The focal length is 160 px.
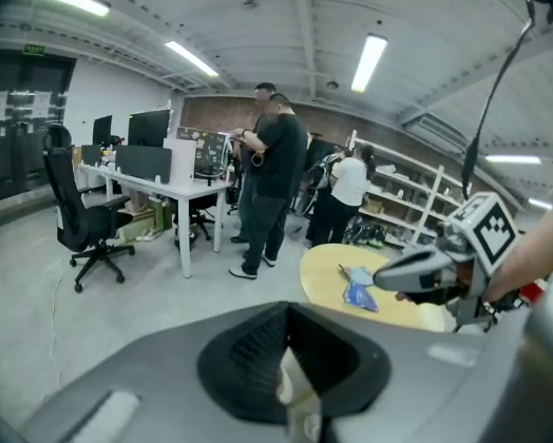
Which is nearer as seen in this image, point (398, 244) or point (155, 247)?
point (155, 247)

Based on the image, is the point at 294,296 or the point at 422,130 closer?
the point at 294,296

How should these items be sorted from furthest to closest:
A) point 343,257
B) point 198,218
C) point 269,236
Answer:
1. point 198,218
2. point 269,236
3. point 343,257

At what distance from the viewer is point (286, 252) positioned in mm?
2012

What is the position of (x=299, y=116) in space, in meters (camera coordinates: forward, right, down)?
(3.212, 0.490, -2.386)

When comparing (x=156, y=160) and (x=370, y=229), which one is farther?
(x=370, y=229)

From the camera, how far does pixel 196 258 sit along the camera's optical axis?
1.502 m

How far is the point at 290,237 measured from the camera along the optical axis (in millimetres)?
2441

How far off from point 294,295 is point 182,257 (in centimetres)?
100.9

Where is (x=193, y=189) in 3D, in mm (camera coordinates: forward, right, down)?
(1064, -591, -230)

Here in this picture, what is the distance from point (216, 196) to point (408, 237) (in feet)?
13.294

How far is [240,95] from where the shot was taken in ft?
10.752

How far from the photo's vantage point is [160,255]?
1393 millimetres

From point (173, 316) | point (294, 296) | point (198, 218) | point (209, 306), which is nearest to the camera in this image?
point (173, 316)

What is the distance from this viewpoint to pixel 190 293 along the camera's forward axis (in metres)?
1.105

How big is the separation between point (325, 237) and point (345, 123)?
2809 mm

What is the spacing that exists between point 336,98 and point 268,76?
1546mm

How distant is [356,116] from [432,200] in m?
2.449

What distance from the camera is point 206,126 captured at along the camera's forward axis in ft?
12.088

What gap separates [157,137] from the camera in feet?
3.207

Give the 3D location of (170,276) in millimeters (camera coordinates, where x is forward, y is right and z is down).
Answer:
(1192, -911, 469)

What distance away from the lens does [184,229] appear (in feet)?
3.549

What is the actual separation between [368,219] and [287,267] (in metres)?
2.309
